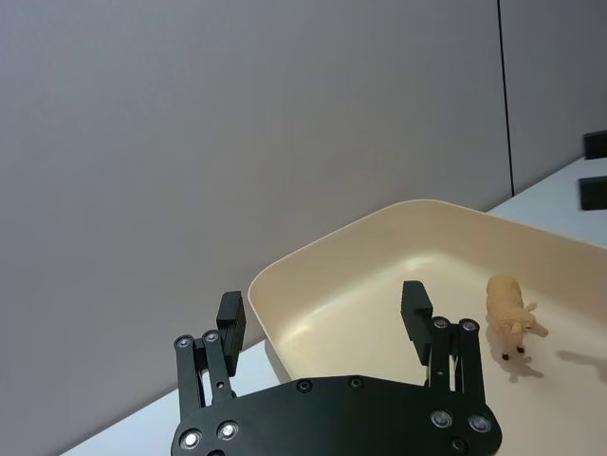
Q1. how far away is the spot at pixel column 230, row 248 from the camera in this shot
Measure in centimeters. Digits only.
A1. 37.4

Q2. How big is the depth gap between the spot at pixel column 113, row 394 and the spot at pixel column 262, row 437 (centimeters)? Digits only.
A2. 25.1

Q3. I'd like to know the distance between the spot at pixel column 387, row 163 and the spot at pixel column 234, row 418. Measure in centimeters. Digits only.
A3. 37.1

Q4. Quick check: how far is the spot at pixel column 230, row 248 from the spot at pixel column 576, row 334 (centimeters)? Digits only.
A4. 31.5

